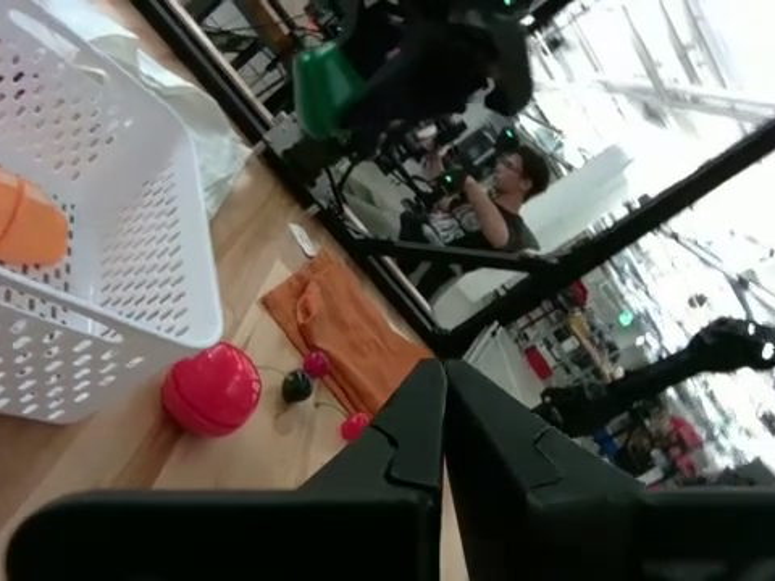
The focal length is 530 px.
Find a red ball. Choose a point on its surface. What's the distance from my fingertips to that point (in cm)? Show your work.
Where the fingertips would meet: at (452, 386), depth ≈ 11.0 cm
Red ball: at (212, 381), depth ≈ 29.4 cm
Forward = object depth - fingertip depth = 29.4 - 11.0 = 18.4 cm
Right of the fingertips ≈ -11.8 cm
Down from the fingertips ≈ 3.0 cm
Distance = √(forward² + right² + down²) = √(18.4² + (-11.8)² + 3.0²) = 22.1 cm
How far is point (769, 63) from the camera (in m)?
2.94
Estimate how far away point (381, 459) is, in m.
0.06
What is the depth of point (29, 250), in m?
0.26
